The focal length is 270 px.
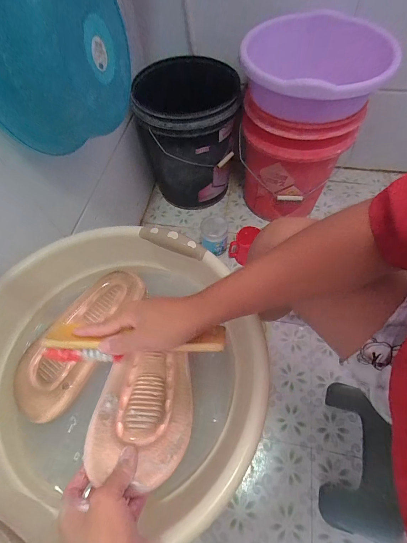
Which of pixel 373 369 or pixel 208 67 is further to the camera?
pixel 208 67

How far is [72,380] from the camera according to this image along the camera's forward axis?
403 mm

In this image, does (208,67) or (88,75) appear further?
(208,67)

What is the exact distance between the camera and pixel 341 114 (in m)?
0.62

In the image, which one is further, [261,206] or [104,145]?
[261,206]

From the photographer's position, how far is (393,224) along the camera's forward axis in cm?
23.6

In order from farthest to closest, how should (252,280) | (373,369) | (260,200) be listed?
(260,200) > (373,369) > (252,280)

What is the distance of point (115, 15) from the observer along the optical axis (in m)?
0.44

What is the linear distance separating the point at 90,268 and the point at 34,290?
93mm

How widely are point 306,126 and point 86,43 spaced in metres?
0.48

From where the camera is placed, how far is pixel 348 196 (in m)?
1.05

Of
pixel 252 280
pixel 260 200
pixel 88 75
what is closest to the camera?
pixel 252 280

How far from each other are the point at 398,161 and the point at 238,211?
24.46 inches

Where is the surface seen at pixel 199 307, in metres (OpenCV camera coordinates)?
(-0.004, 0.037, 0.277)

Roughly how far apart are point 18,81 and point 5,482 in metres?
0.51

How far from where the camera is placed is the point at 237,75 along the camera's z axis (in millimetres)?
872

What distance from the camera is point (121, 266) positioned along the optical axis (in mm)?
504

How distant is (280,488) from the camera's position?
622mm

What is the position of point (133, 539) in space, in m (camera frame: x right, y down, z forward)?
(-0.056, 0.216, 0.220)

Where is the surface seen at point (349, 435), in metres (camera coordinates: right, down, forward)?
(0.352, 0.396, 0.660)

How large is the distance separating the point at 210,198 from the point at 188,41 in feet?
1.69

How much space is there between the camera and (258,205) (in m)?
0.99

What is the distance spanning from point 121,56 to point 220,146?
0.42m
